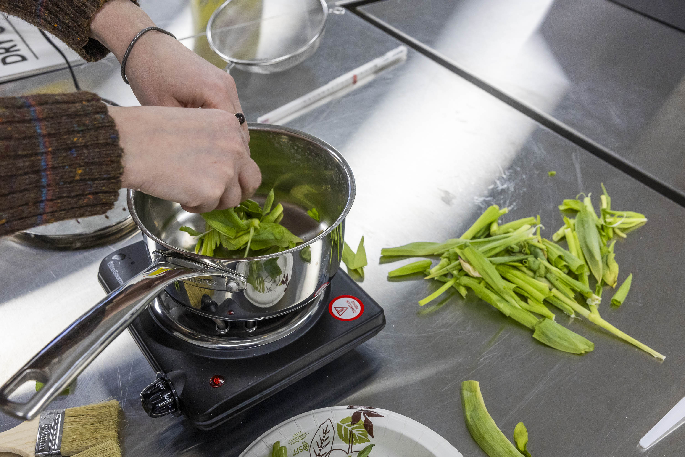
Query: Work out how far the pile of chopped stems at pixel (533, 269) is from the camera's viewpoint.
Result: roughly 0.68 metres
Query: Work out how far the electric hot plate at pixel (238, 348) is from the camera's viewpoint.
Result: roughly 0.57 metres
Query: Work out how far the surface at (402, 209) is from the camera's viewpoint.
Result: roughly 0.76 metres
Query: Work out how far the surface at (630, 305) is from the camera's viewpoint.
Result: roughly 0.67 metres
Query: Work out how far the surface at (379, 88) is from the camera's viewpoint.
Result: roughly 0.94 metres
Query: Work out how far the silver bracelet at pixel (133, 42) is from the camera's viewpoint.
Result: roughly 0.60 metres
